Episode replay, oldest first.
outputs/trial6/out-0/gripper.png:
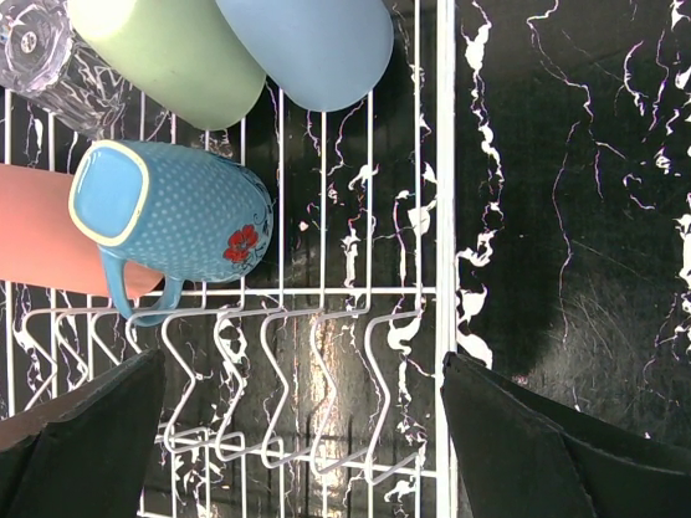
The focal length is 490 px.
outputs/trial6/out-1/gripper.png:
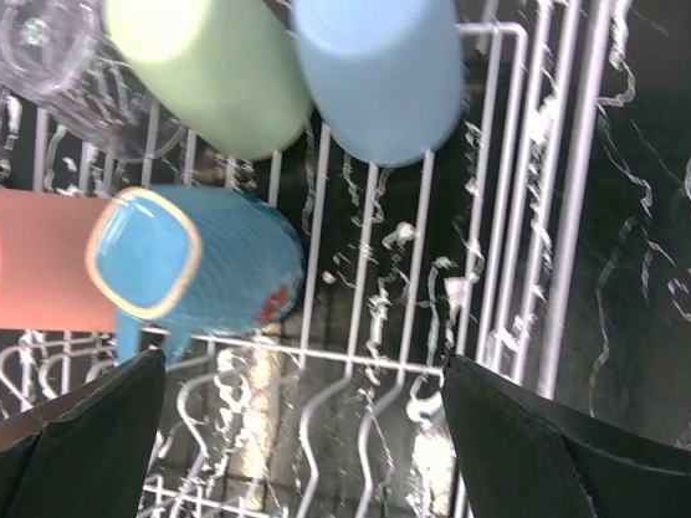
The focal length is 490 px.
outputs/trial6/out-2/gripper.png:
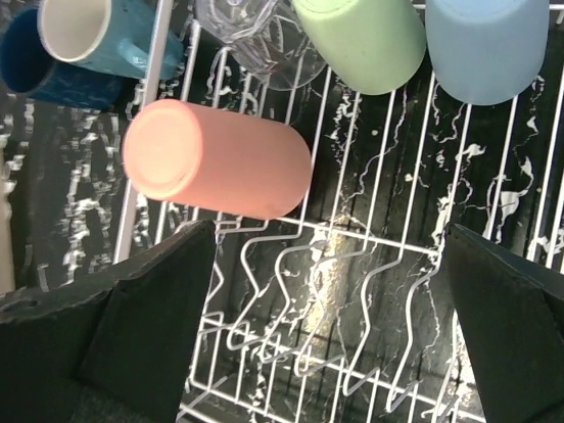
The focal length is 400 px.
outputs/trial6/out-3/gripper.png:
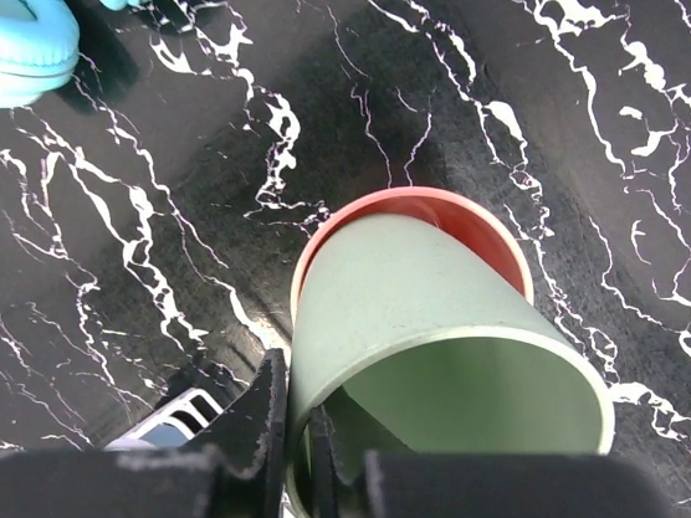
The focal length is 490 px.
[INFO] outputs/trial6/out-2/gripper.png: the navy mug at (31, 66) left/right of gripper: left
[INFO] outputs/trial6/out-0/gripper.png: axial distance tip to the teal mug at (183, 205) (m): 0.118
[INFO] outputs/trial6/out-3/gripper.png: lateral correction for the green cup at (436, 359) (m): 0.050 right
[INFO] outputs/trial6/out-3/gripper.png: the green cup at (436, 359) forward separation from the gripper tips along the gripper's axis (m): 0.019
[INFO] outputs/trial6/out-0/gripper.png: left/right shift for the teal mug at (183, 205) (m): 0.060 left
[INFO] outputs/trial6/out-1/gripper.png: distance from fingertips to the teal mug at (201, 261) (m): 0.074
